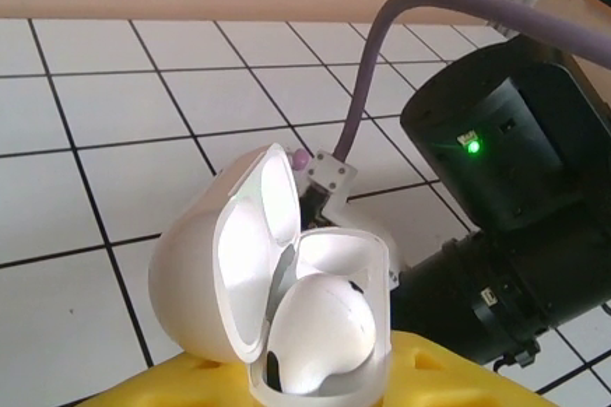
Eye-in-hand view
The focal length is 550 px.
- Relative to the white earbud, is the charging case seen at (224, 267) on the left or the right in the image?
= left
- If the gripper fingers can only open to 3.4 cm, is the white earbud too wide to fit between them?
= No.
